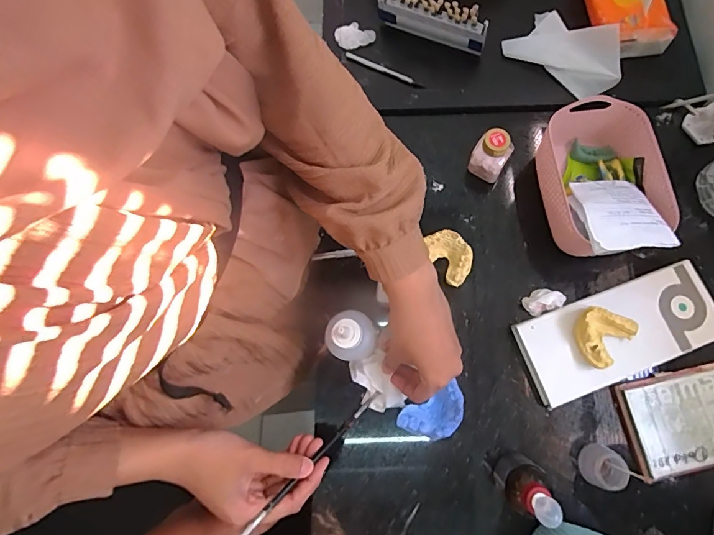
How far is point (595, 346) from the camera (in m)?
0.443
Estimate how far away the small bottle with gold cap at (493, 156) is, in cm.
52.5
